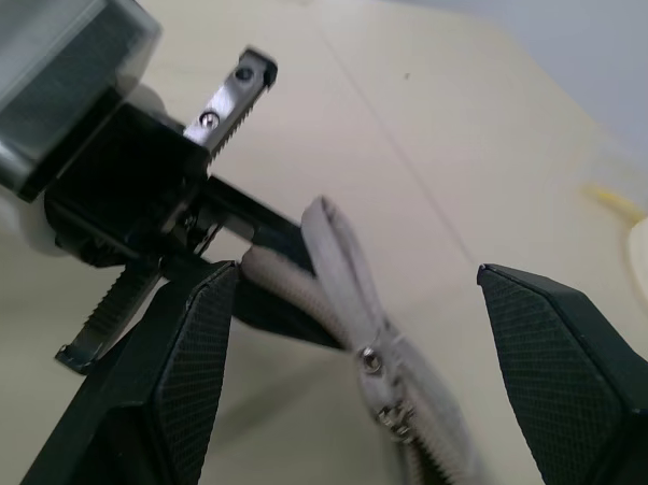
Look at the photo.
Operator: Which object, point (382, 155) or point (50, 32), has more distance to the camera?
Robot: point (382, 155)
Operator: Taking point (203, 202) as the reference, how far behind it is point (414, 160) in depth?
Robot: ~24.3 centimetres
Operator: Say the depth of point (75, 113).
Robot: ~7.7 centimetres
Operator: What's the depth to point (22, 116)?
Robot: ~7.2 centimetres
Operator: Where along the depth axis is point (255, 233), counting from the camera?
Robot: ~14.1 centimetres
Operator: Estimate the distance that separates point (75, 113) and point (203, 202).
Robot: ~6.4 centimetres
